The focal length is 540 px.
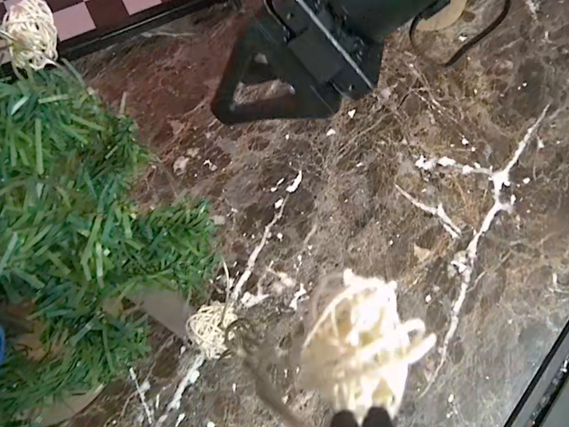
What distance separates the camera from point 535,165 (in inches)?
19.10

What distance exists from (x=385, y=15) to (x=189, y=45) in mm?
321

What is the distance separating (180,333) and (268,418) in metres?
0.091

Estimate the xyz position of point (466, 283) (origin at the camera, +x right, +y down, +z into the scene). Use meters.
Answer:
(0.156, 0.055, 0.453)

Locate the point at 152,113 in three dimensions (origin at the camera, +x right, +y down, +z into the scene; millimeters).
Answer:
(-119, -89, 513)

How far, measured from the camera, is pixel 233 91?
0.995 feet

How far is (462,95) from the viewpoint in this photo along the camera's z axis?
51.0 centimetres

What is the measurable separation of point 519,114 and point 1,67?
0.440 meters

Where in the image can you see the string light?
(359,348)

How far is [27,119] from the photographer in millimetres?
217

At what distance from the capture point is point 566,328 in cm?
44.4

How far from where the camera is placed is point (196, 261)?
324 mm

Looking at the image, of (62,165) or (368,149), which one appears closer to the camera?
(62,165)

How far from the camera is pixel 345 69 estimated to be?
10.15 inches

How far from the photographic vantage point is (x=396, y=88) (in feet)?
1.691

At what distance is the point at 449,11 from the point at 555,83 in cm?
13.1

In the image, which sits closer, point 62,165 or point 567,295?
point 62,165

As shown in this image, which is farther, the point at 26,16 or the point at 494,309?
the point at 494,309
